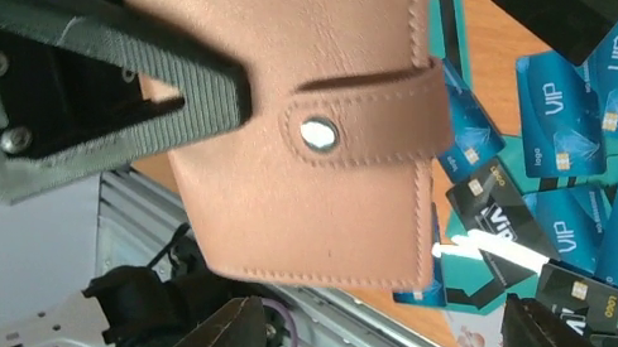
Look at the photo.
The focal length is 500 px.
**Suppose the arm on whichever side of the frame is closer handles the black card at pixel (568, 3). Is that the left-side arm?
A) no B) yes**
A) no

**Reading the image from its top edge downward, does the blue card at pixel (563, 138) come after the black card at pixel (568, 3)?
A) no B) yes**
B) yes

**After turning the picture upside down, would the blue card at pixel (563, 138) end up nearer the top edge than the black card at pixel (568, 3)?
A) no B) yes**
B) yes

